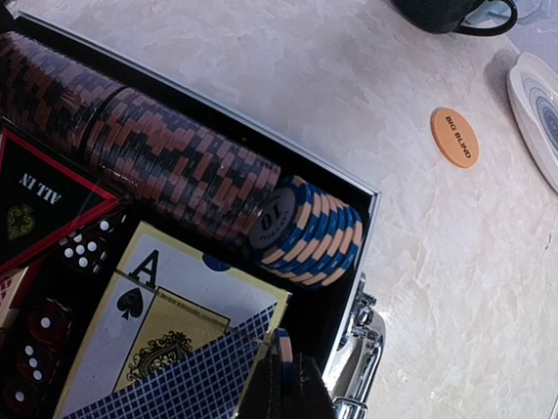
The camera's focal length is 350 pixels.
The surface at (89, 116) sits 0.108m from the camera.
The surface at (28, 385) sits 0.093m from the camera.
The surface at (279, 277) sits 0.135m from the camera.
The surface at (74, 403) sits 0.095m from the camera.
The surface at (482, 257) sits 0.208m from the camera.
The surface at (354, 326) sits 0.135m from the camera.
